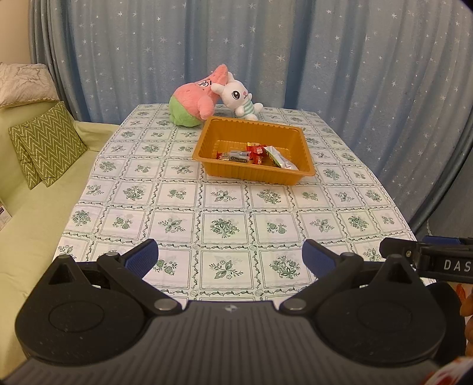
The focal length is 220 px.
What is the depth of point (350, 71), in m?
0.802
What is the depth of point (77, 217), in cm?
38.3
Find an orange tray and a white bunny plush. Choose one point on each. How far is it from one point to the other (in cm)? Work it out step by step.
Orange tray: at (222, 134), depth ~ 62.1 cm
White bunny plush: at (235, 96), depth ~ 66.3 cm
Difference across the image ~ 14.1 cm
Depth difference = 66.3 - 62.1 = 4.2 cm
Distance = sqrt(difference across the image**2 + depth difference**2) = sqrt(14.1**2 + 4.2**2) = 14.7 cm
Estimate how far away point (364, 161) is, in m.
1.008
